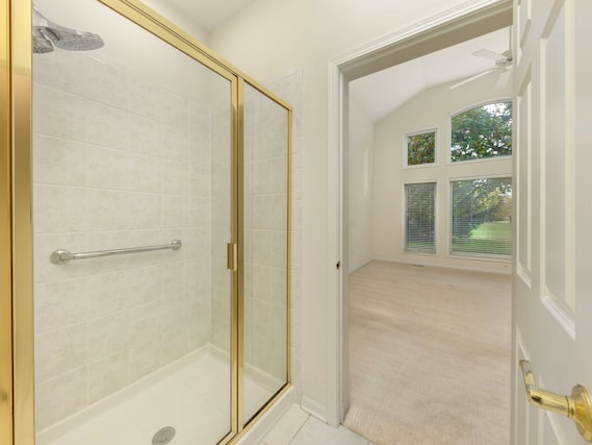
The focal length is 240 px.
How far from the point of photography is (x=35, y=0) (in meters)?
0.73

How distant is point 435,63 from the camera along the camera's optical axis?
4337mm

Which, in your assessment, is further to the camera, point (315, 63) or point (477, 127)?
point (477, 127)

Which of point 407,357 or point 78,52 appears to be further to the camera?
point 407,357

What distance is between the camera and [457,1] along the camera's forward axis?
1.08 metres

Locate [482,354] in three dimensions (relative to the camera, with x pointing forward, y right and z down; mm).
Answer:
(2142, 1600, 1138)

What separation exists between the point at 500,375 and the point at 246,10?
3.33 m

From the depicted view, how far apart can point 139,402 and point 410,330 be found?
95.4 inches

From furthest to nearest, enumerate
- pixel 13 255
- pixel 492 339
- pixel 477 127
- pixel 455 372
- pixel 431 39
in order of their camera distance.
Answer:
pixel 477 127
pixel 492 339
pixel 455 372
pixel 431 39
pixel 13 255

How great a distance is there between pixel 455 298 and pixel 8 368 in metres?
4.25

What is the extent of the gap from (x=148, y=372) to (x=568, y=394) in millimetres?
2084

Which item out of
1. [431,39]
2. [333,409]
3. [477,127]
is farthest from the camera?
[477,127]

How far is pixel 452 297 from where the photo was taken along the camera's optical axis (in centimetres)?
358

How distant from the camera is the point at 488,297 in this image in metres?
3.57

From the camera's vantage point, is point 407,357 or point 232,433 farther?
point 407,357

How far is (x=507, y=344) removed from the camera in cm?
228

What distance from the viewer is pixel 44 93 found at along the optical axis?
1149mm

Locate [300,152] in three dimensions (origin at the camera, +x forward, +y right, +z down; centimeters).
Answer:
(153, 2, -44)

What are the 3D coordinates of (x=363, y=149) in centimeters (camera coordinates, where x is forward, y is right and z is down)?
(564, 154, -167)

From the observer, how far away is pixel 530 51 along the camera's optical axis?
691 mm

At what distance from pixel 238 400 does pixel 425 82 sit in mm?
6301

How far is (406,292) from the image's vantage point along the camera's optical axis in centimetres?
381

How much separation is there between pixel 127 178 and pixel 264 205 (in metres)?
0.91
